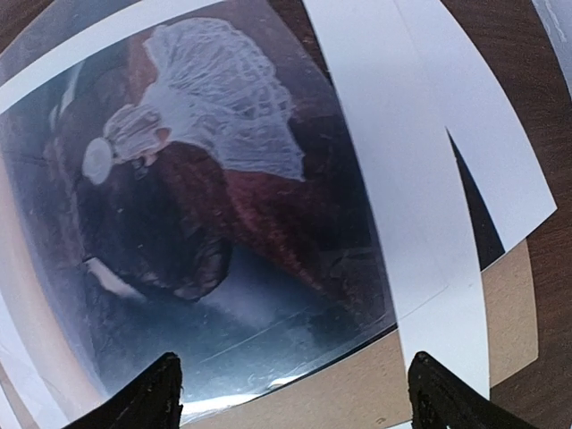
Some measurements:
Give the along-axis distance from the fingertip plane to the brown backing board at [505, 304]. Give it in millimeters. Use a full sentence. In the pointing direction, the distance still to close between the jaws and the brown backing board at [505, 304] is 42 millimeters.
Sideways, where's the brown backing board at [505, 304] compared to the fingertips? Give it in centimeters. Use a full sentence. The TCP must translate sideways to align with the brown backing board at [505, 304], by 11.9 centimeters to the right.
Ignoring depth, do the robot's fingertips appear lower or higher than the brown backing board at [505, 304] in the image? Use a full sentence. The robot's fingertips are lower in the image.
